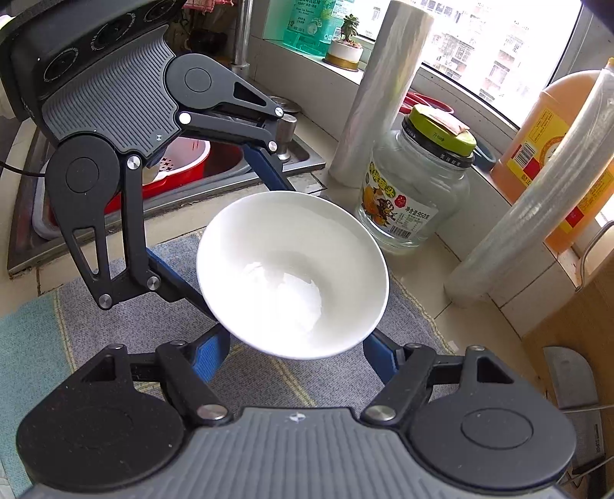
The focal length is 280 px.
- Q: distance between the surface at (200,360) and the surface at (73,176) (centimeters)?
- 10.4cm
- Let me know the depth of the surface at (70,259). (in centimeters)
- 21.9cm
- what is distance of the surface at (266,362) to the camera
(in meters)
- 0.211m
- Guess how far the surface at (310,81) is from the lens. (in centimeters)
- 44.1cm
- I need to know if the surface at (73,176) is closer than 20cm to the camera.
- Yep
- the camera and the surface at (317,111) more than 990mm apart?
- Nope
